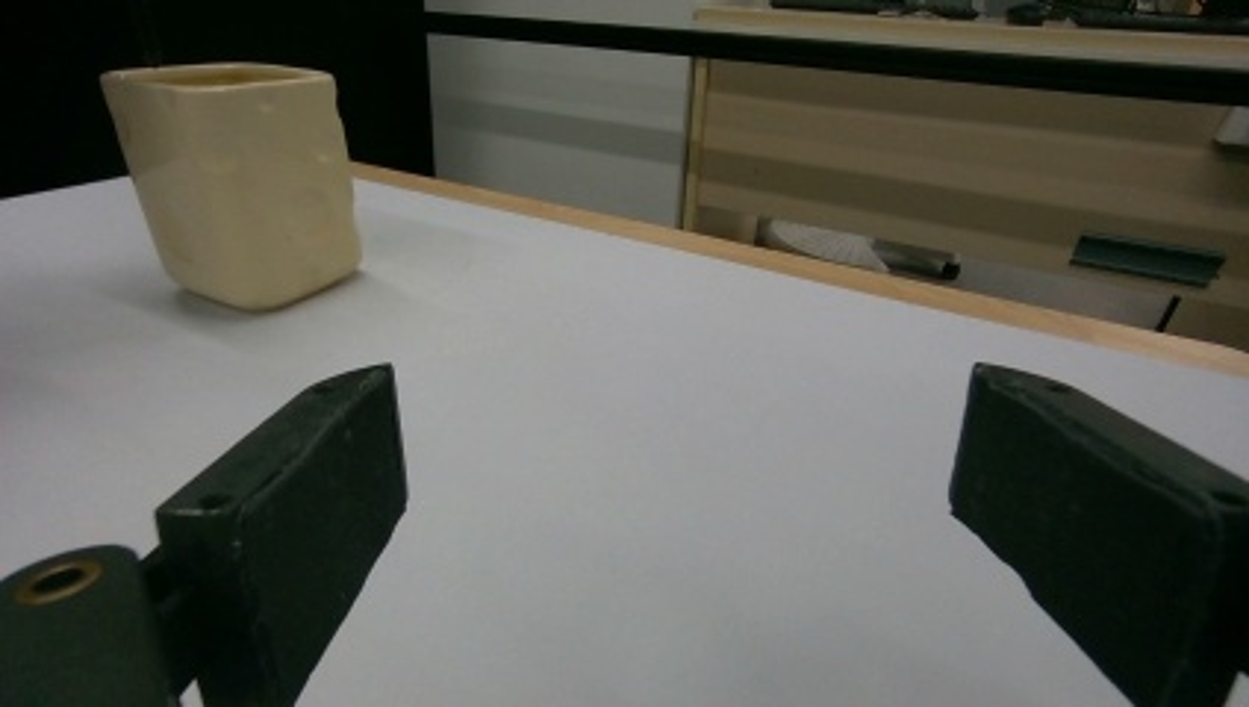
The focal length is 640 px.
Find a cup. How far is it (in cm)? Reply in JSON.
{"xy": [237, 178], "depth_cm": 29.0}
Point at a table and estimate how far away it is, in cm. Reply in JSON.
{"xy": [664, 443], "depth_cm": 24.8}
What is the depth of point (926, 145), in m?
1.229
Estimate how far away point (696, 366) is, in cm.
29.9
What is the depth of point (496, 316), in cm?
33.7
